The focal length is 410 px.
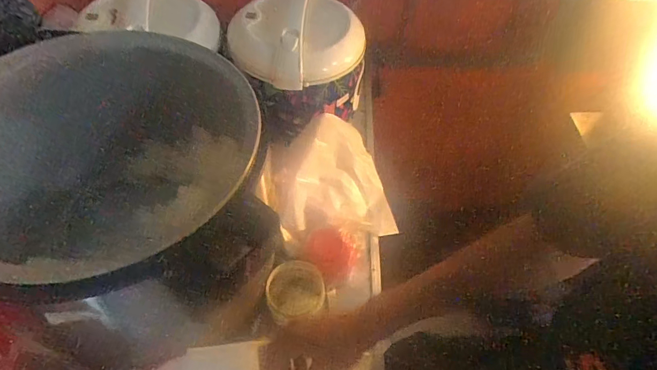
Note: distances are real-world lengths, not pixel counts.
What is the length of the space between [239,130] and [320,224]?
0.779 feet

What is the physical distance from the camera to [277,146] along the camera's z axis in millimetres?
720

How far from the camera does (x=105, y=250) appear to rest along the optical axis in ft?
1.877

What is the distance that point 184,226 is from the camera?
0.602m

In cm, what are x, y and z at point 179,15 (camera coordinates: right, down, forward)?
(-29.9, -33.9, 82.6)

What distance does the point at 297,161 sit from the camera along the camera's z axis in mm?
747

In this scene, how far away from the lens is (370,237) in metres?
0.761

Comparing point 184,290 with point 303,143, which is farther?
point 303,143

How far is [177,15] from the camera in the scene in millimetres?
823

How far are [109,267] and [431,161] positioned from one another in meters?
1.376

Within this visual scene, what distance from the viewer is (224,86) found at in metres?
0.578

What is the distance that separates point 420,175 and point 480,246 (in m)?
0.516

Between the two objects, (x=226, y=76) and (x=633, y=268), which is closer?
(x=226, y=76)

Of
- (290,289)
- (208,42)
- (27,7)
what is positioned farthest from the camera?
(208,42)

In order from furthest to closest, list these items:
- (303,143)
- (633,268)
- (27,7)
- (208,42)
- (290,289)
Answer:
(633,268)
(208,42)
(303,143)
(290,289)
(27,7)

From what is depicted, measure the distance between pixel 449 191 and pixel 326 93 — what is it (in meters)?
1.235

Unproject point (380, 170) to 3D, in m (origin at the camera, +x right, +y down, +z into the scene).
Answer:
(0.155, -0.044, 1.234)

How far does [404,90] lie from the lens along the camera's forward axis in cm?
111.1

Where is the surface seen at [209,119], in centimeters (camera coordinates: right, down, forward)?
(-17.0, -9.4, 59.1)

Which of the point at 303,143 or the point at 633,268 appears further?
the point at 633,268

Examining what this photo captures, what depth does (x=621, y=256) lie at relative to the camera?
6.615 ft

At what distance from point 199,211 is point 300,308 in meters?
0.232

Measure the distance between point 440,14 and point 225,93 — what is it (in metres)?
0.675
